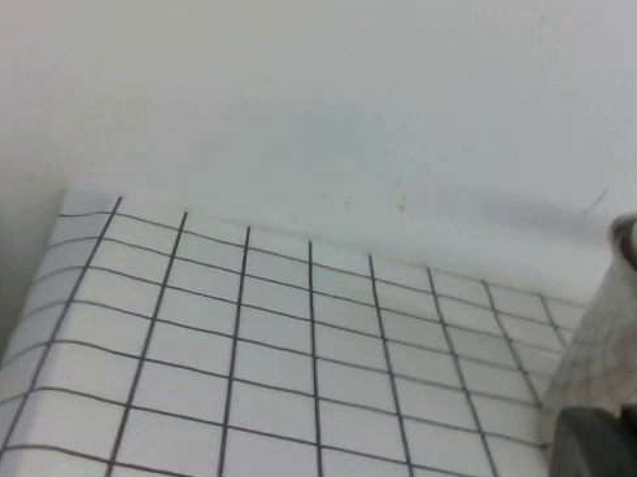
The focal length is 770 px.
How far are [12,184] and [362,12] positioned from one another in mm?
276

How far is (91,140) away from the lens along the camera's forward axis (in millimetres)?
553

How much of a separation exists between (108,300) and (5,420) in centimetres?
11.0

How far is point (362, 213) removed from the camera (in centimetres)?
59.9

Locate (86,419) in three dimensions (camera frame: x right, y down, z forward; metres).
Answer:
(-0.109, 0.085, 0.363)

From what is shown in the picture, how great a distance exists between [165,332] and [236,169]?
171 millimetres

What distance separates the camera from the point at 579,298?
640mm

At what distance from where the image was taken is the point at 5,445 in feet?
1.118

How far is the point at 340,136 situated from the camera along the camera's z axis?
569 mm

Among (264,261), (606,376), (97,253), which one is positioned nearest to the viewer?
(606,376)

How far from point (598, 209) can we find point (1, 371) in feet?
1.472

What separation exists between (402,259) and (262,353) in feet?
0.659

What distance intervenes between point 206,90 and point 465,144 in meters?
0.193

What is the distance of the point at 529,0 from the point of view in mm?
533

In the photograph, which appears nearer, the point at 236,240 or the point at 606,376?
the point at 606,376

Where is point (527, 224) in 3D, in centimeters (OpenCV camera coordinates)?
(16.5, -1.1, 61.7)

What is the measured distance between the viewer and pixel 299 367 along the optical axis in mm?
446

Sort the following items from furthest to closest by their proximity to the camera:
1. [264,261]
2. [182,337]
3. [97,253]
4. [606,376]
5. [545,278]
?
[545,278]
[264,261]
[97,253]
[182,337]
[606,376]

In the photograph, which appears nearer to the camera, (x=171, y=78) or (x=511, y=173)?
(x=171, y=78)

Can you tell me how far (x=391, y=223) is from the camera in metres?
0.605

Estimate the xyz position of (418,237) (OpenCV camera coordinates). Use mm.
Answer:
(79, 0, 612)

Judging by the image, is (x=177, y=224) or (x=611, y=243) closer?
(x=611, y=243)

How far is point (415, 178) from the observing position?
0.590 m
